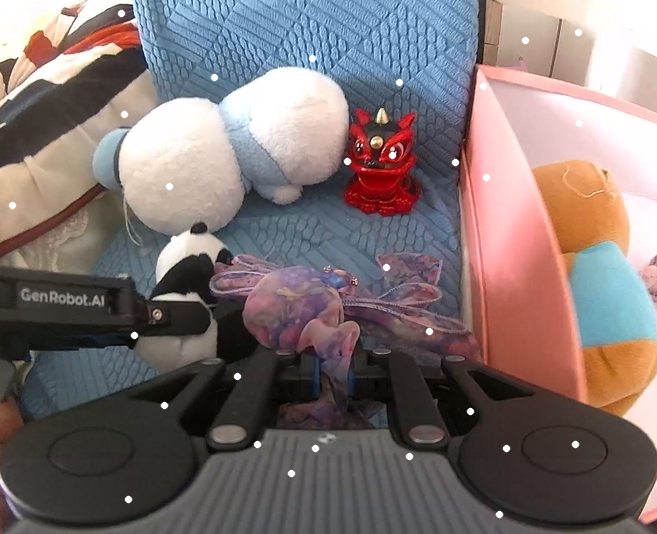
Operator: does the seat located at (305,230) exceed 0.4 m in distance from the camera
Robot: No.
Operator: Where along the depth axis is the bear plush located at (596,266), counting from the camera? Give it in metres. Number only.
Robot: 0.152
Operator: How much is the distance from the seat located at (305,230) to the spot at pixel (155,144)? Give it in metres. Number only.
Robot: 0.147
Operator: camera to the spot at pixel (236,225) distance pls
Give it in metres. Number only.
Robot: 0.293
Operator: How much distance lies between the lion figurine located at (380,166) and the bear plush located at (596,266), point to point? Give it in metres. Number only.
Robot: 0.181
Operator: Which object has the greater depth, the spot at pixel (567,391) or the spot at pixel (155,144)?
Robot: spot at pixel (155,144)
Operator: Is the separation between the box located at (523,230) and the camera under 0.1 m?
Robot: No.
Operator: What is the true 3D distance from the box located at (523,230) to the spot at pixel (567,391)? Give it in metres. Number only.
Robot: 0.085
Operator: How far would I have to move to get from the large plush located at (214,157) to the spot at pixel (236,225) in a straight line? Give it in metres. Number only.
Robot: 0.067
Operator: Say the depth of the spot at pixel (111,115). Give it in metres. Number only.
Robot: 0.291
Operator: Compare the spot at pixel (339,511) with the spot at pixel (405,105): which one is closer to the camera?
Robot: spot at pixel (339,511)
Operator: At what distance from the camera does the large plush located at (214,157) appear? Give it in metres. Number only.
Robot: 0.251
